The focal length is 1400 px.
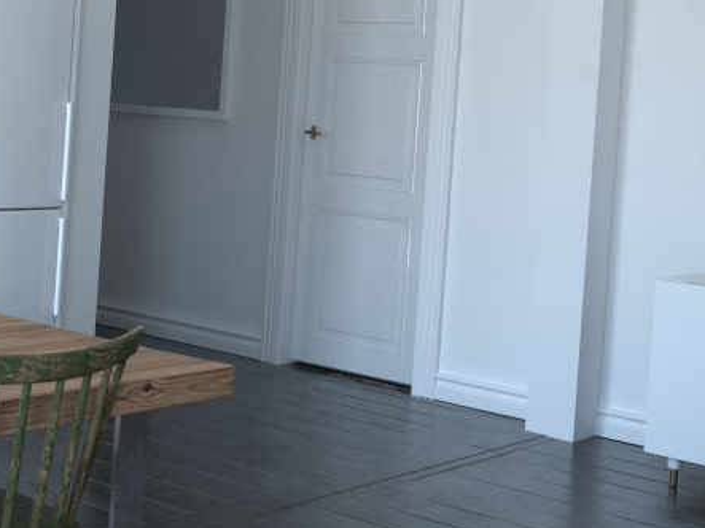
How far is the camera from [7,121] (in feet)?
16.3

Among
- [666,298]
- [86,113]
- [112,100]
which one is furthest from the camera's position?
[112,100]

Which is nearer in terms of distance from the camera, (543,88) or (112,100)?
(543,88)

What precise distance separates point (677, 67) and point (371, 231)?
5.64ft

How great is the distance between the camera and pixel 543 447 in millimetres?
5488

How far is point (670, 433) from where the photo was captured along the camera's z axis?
4937mm

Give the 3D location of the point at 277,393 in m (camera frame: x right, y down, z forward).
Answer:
(-0.32, 0.56, 6.17)

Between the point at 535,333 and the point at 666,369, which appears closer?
the point at 666,369

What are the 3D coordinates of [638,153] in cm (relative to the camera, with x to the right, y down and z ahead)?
(115, -44, 557)

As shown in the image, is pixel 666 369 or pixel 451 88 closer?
pixel 666 369

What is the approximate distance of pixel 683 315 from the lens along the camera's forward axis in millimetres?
4879

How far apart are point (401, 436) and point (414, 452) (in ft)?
0.78

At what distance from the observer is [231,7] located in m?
6.91

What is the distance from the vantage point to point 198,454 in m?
5.08

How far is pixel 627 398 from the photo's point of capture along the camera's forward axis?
5.66m

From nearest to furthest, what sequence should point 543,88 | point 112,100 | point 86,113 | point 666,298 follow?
point 666,298, point 86,113, point 543,88, point 112,100

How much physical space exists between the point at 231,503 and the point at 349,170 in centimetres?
243

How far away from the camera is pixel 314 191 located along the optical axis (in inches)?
265

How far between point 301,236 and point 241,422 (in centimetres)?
143

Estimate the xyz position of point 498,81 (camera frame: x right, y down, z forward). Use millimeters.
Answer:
(630, -783, 5971)

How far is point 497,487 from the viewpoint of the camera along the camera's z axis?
488 centimetres

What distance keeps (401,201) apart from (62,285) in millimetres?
1738

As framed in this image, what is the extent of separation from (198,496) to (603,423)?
1.90 meters
